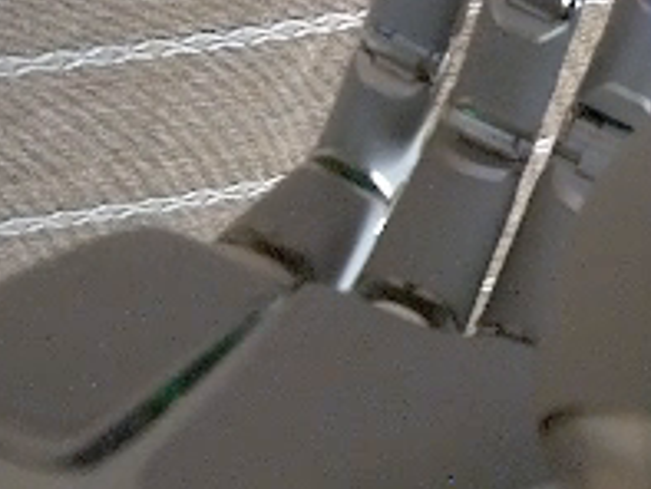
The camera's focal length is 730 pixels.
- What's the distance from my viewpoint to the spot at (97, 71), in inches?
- Somewhere near 24.3in.
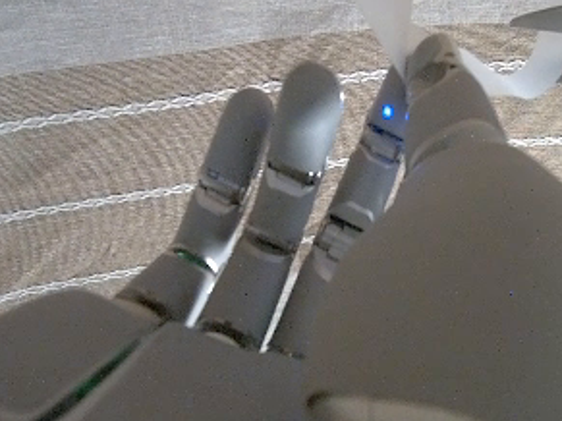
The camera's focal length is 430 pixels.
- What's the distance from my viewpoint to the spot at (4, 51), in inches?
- Somewhere near 23.5in.
